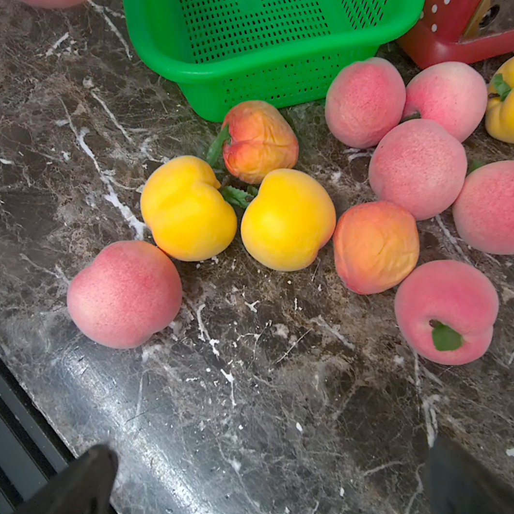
Euclidean distance, fingertips → the green basket at (241, 41)? In cm, please. Just the number. 43.0
For a straight-on approach to the red toaster at (480, 22), what lateral and vertical repositioning does the gripper need first? In cm, please. Just the number. Use signs: + is right and down. (+20.1, -15.1)
What is the depth gap between the gripper fingertips and the pink peach at (509, 207), along the approach direction only? In cm, please. Just the number. 19.7
Is the pink peach at (509, 207) rightward of where the gripper currently is? yes
Give the along-axis distance from the fingertip plane to the red toaster at (480, 22). In cm, please. Just the number. 32.8
